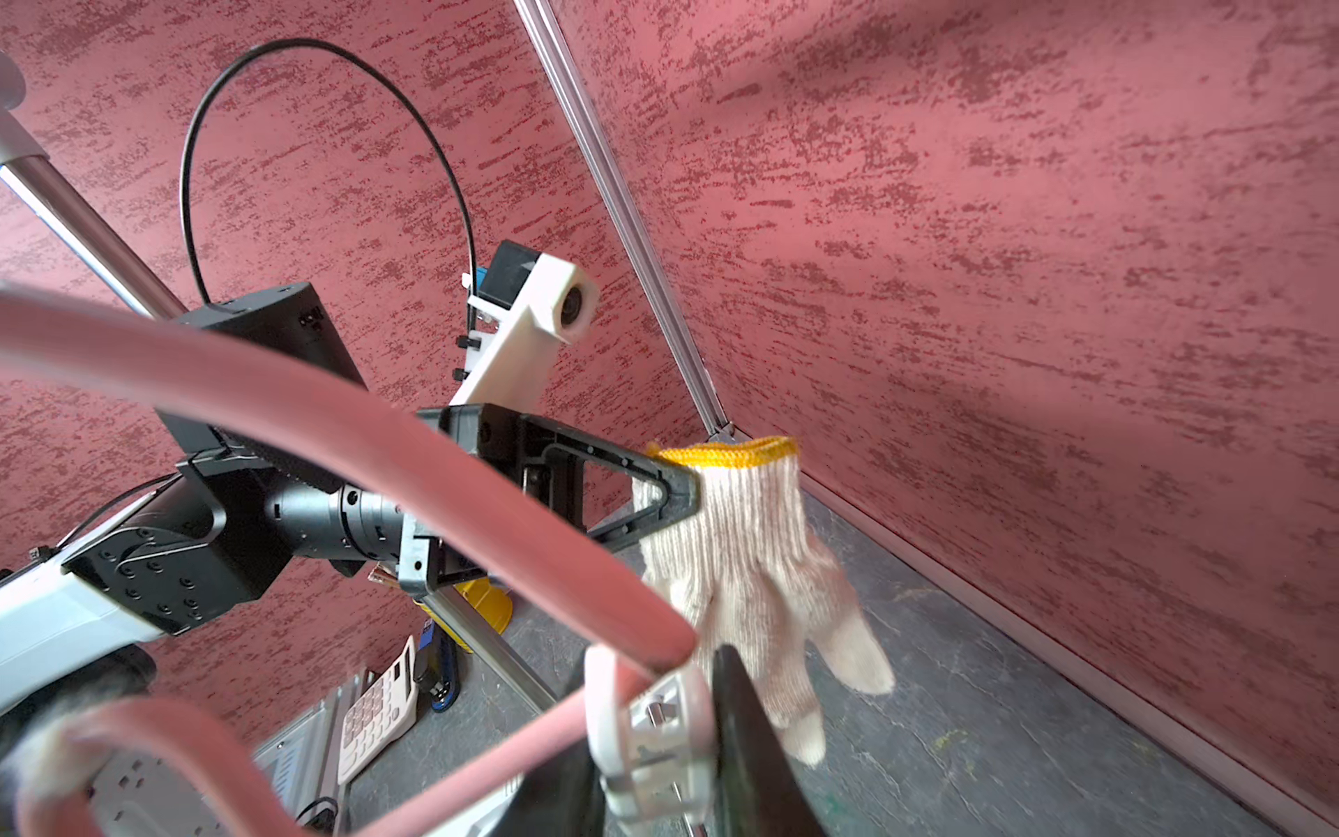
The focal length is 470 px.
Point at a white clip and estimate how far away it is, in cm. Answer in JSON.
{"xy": [653, 739], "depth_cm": 7.3}
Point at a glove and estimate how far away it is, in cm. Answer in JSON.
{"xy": [741, 568], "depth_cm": 19.0}
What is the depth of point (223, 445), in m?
0.201
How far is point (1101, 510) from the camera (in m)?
0.309
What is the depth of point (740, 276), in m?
0.558
